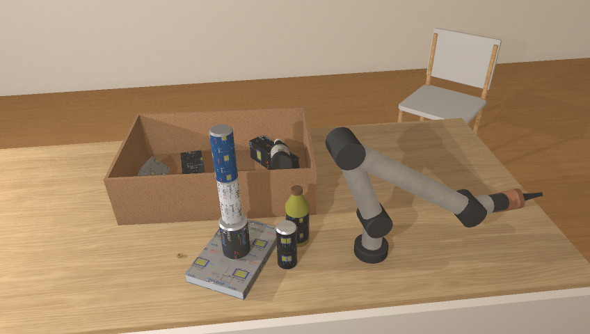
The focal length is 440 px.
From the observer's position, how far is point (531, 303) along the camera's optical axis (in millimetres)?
932

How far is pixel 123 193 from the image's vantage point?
126.3 cm

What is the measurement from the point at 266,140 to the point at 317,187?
0.265 meters

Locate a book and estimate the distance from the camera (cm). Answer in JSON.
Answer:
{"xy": [231, 271], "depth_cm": 113.5}

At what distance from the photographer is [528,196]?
1209 millimetres

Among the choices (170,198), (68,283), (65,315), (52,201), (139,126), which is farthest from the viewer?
(139,126)

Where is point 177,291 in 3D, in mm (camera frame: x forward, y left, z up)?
(1120, 300, -316)

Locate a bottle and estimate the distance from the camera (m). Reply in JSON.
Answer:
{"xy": [280, 156], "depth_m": 1.307}

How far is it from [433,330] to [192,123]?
1.054 meters

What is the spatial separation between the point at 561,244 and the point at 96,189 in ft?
4.731

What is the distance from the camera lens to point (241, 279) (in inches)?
43.75

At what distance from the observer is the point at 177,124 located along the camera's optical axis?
1.585m

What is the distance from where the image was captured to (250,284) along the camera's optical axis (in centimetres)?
111.2

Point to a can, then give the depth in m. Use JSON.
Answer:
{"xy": [235, 239], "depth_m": 1.122}

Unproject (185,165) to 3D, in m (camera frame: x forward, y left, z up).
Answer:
(1.456, 0.362, 0.006)

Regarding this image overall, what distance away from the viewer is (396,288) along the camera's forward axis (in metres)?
1.114

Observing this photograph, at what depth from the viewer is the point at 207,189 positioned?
127.4 cm

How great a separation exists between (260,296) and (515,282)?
64.9 centimetres

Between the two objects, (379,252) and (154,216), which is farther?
(154,216)

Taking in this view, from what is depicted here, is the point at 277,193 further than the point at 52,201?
No
